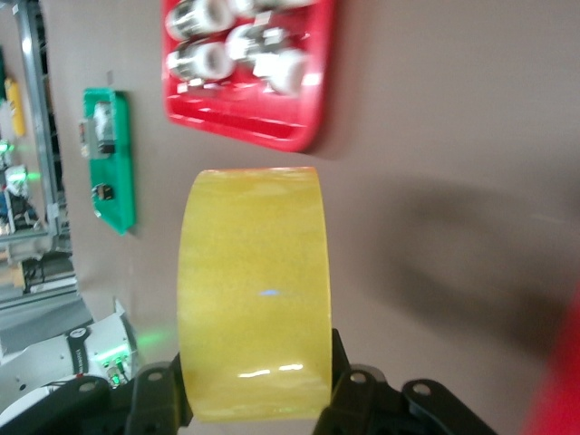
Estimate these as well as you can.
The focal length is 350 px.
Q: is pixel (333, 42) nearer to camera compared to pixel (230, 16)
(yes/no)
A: yes
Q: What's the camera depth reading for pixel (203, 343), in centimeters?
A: 11.1
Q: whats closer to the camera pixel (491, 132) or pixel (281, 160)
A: pixel (491, 132)
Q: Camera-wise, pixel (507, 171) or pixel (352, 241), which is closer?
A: pixel (507, 171)
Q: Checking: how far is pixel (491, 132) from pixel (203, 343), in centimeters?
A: 23.0
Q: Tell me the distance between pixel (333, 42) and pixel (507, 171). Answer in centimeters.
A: 19.3
